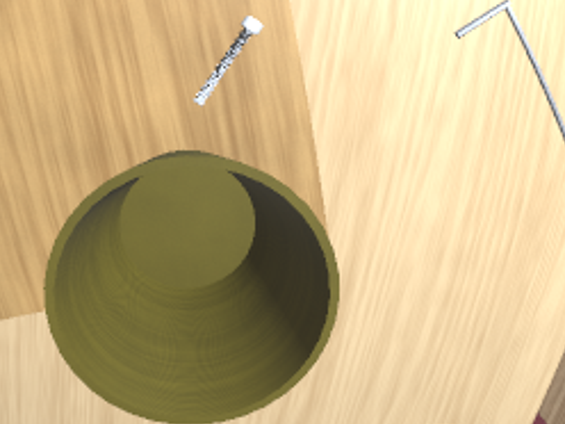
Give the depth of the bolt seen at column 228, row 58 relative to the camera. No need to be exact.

Looks like 22 centimeters.

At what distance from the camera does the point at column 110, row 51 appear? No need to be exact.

Looks like 22 centimeters.

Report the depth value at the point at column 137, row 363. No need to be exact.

The depth is 20 centimeters.

